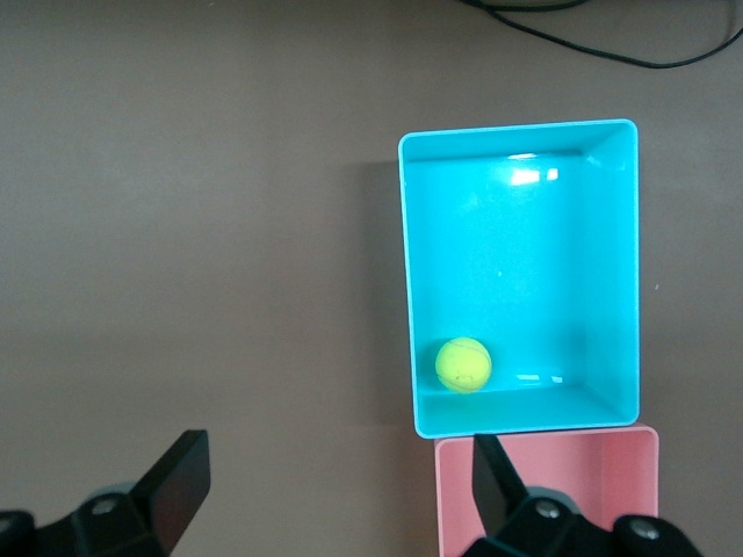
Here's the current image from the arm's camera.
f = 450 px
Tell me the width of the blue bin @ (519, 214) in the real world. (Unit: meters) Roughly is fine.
approx. 0.25 m
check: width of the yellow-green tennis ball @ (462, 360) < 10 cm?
yes
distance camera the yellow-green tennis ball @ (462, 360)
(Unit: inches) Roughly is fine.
approx. 20 in
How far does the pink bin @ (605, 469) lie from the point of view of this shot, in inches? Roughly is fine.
approx. 23 in
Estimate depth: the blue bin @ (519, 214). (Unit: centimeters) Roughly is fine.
approx. 56 cm
